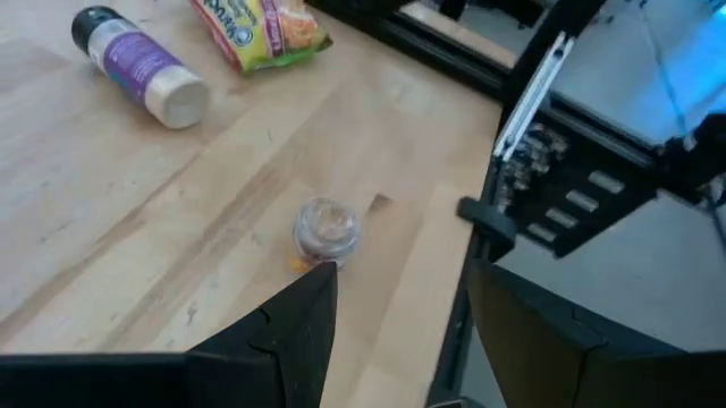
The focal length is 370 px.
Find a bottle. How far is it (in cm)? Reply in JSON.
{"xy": [154, 78], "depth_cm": 26.9}
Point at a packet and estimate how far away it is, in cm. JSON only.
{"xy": [268, 33], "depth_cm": 36.5}
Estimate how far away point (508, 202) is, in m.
0.581
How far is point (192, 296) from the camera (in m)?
0.227
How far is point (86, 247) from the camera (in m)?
0.225
